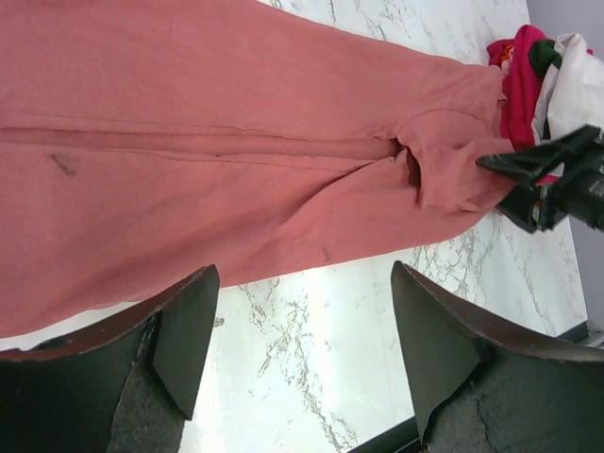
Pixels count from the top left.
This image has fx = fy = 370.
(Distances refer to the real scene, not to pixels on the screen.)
Q: How far is point [555, 219] to point [515, 65]?
A: ~24.9 cm
Q: Give me the direct distance from point [89, 411] to point [39, 121].
A: ~23.9 cm
Q: Camera distance of point [89, 411]?
A: ~6.3 cm
Q: What's the camera depth reading for point [467, 116]?
A: ~49.2 cm
